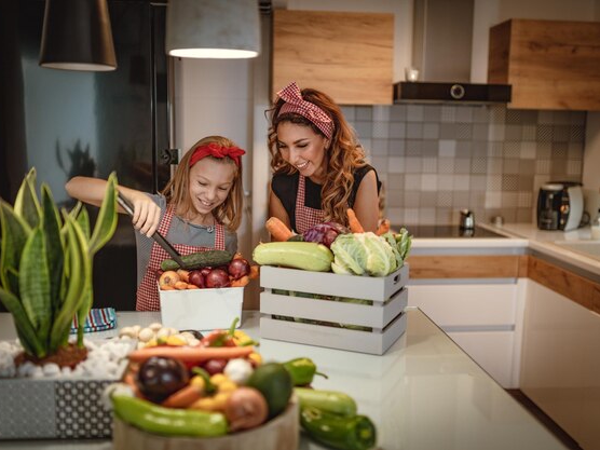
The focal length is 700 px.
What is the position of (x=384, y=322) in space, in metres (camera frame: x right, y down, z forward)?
(0.20, 0.23, 1.63)

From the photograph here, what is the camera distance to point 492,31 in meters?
3.85

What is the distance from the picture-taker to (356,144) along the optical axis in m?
2.66

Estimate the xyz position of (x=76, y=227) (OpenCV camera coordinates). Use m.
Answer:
(-0.39, 0.00, 1.22)

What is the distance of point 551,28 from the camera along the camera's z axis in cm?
359

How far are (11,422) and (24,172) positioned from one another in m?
2.10

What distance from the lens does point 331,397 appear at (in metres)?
1.23

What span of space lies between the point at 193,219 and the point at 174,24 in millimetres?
898

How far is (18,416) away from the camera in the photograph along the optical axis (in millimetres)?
1208

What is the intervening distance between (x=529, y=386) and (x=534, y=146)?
140cm

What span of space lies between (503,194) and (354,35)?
4.47ft

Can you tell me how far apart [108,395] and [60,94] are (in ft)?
7.35

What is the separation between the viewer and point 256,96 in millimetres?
3656

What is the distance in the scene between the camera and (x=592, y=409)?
301 cm

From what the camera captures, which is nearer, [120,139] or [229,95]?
[120,139]

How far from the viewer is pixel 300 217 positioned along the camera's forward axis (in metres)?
2.50

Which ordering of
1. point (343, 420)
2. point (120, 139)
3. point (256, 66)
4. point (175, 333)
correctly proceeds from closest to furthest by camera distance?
point (343, 420) < point (175, 333) < point (120, 139) < point (256, 66)

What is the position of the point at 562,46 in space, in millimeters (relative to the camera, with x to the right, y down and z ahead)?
(1364, -924, 3609)

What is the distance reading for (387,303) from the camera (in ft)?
5.39

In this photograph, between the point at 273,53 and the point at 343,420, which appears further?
the point at 273,53

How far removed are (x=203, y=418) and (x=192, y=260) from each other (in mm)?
756

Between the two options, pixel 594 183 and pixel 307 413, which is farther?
pixel 594 183

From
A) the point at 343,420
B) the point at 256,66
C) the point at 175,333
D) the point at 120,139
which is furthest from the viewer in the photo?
the point at 256,66
